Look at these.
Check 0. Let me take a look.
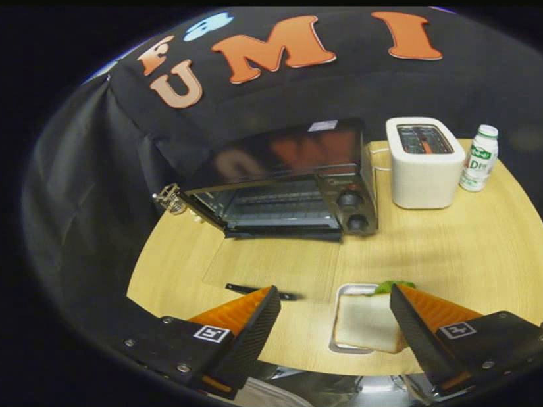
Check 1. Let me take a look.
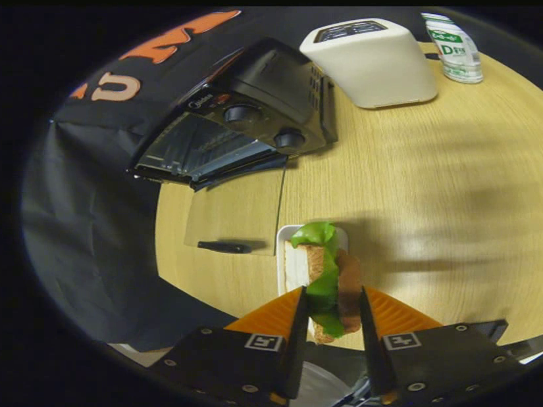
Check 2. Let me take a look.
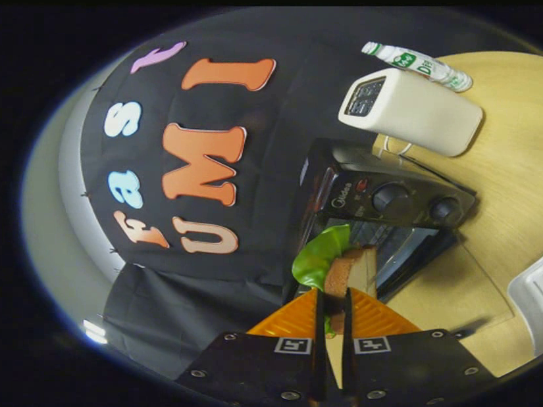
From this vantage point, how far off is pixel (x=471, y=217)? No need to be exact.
17 centimetres.
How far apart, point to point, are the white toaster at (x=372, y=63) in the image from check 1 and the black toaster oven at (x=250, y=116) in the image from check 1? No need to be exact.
14 centimetres.
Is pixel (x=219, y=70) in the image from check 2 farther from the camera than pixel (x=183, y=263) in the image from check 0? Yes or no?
No.
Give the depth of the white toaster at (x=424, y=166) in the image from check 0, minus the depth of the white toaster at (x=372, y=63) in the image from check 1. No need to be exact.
10 centimetres.
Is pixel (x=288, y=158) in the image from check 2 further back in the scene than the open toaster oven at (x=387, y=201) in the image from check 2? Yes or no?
Yes.
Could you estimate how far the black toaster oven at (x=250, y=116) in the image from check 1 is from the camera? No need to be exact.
19 centimetres.
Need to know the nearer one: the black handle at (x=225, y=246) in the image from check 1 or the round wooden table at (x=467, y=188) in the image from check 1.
The round wooden table.
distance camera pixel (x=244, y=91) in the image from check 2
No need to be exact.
49 centimetres.
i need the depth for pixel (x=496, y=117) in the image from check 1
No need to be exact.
12 centimetres.
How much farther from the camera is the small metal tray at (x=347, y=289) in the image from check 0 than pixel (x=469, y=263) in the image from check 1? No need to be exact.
18 centimetres.
